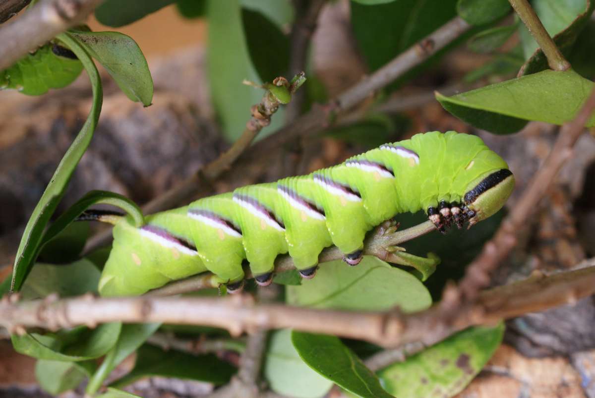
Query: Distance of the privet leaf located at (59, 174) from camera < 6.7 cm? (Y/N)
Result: N
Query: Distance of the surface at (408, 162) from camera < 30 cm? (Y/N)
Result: Y
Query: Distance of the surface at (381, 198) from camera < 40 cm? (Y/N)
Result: Y
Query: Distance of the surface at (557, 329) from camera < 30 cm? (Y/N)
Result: Y
